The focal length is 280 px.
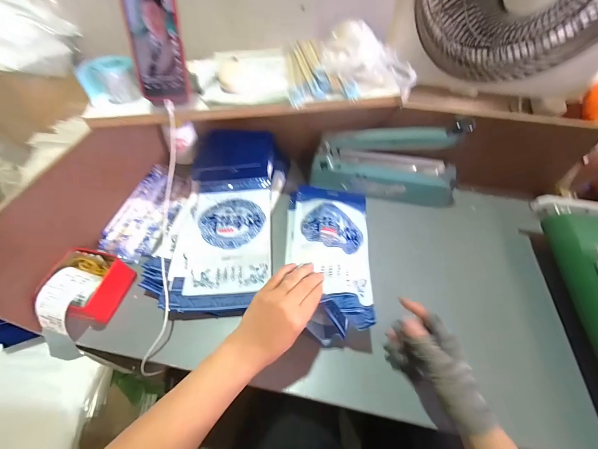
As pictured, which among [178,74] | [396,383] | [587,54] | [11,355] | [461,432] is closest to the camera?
[461,432]

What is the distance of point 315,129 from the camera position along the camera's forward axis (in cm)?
76.6

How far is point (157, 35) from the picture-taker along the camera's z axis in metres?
0.431

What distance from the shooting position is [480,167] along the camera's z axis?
0.686 m

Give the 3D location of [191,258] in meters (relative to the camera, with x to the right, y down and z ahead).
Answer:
(-0.195, 0.062, 0.499)

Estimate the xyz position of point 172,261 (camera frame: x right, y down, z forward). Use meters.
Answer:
(-0.230, 0.066, 0.500)

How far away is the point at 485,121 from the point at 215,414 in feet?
2.487

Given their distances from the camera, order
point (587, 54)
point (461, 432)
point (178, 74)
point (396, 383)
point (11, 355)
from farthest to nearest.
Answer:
point (11, 355)
point (587, 54)
point (178, 74)
point (396, 383)
point (461, 432)

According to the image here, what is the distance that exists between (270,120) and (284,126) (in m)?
0.041

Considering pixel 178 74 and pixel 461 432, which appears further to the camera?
pixel 178 74

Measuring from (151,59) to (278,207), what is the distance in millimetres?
344

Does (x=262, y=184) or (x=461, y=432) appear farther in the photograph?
(x=262, y=184)

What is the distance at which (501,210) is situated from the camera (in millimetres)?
556

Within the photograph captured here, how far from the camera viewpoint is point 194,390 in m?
0.311

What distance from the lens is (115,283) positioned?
17.93 inches

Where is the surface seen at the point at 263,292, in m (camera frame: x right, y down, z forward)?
(-0.046, 0.087, 0.355)

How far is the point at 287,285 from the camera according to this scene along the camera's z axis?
0.360 metres

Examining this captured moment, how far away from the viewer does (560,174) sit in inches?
22.39

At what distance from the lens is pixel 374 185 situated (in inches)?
23.68

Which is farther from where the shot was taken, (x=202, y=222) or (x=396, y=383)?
(x=202, y=222)

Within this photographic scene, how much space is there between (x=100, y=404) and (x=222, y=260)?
1.447ft

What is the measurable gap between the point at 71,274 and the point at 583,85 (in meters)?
0.945

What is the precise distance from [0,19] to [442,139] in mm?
1266
